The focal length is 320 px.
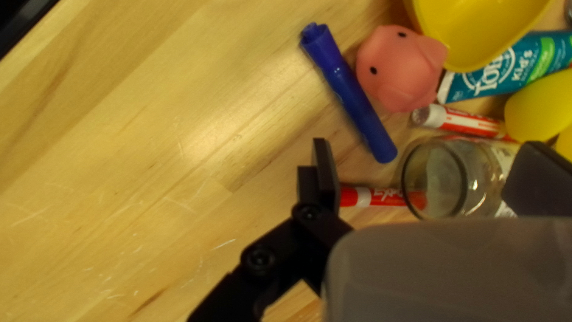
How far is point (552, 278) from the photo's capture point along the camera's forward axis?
6.4 cm

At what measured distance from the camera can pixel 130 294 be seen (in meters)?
0.259

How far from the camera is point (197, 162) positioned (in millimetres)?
215

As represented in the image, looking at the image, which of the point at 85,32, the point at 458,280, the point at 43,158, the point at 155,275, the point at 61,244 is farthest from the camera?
the point at 155,275

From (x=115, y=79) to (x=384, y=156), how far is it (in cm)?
18.6

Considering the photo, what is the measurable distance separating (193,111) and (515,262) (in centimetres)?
17.4

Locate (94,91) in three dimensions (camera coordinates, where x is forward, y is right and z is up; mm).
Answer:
(174, -104, 38)

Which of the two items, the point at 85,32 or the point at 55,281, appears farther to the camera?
the point at 55,281

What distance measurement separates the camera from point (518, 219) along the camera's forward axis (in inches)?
3.13

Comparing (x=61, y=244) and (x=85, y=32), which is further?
(x=61, y=244)

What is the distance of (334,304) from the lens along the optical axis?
0.214 feet

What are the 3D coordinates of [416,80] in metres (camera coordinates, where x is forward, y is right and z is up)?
(0.157, 0.066, 0.039)

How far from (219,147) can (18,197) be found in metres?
0.123

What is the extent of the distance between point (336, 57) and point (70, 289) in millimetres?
255

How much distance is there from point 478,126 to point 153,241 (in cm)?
26.9

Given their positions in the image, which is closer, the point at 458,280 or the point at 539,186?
the point at 458,280

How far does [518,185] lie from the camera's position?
0.133 meters

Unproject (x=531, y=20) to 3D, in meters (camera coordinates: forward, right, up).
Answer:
(0.188, 0.148, 0.083)

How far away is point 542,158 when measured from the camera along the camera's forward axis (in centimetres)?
12.4

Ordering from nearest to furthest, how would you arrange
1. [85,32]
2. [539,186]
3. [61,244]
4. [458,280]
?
1. [458,280]
2. [539,186]
3. [85,32]
4. [61,244]

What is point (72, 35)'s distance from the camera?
158mm

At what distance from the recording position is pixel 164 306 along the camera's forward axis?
279 mm
